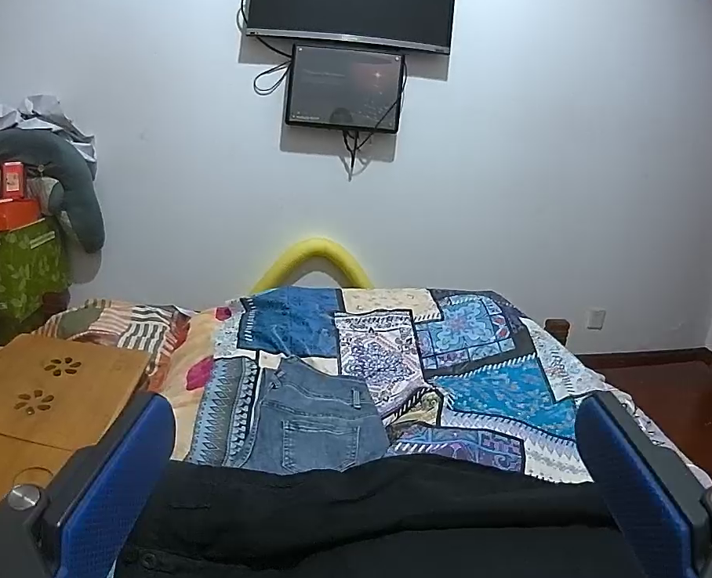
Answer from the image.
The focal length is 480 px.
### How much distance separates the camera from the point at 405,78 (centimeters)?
~163.4 centimeters.

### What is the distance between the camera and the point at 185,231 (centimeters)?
~173.3 centimeters.

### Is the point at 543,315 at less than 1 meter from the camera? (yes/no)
No.

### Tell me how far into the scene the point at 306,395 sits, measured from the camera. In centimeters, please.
~80.5 centimeters.

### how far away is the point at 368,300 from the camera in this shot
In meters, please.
~1.088 meters.

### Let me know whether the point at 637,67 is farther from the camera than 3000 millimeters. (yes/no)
No.

